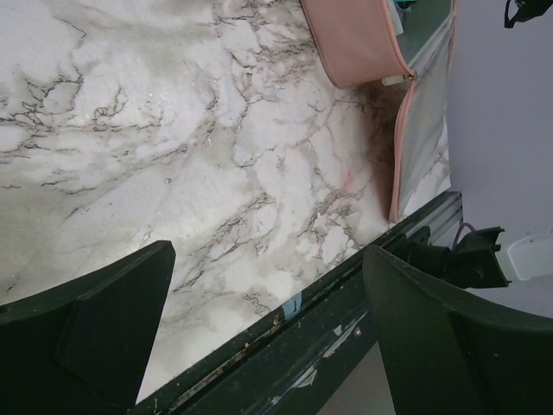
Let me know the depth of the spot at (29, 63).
18.8 cm

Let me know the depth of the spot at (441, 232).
70.4 cm

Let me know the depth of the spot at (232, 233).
29.9 cm

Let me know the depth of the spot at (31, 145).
19.0 cm

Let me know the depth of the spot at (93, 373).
8.6 cm

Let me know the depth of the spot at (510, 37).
63.2 cm

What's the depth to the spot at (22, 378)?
6.4 cm

